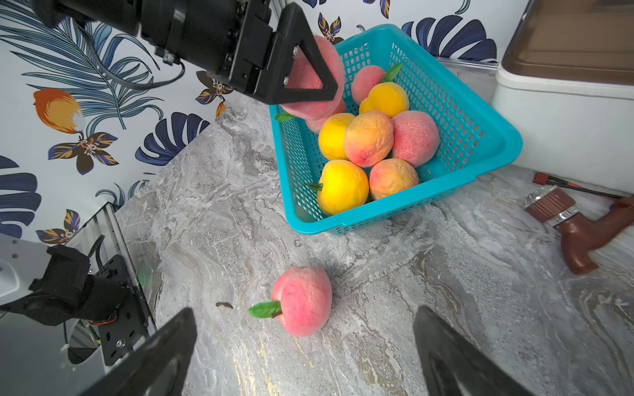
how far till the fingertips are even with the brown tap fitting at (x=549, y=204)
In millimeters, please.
158 millimeters

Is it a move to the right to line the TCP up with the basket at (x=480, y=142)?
Yes

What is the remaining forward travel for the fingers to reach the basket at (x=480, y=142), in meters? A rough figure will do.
0.20 meters

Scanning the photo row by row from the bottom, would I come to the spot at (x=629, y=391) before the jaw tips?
Yes

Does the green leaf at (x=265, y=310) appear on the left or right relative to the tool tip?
Left

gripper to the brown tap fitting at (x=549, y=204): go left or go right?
Right

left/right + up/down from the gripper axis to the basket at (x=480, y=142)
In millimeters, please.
204 millimeters right; 22 millimeters up

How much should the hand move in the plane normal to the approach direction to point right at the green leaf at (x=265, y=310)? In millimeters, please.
50 millimeters left; 139 millimeters down

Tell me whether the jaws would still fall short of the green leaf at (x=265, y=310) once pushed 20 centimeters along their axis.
No

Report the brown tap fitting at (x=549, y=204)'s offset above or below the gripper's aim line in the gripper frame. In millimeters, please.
33 millimeters down

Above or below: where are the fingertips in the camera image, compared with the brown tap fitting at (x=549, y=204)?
Below

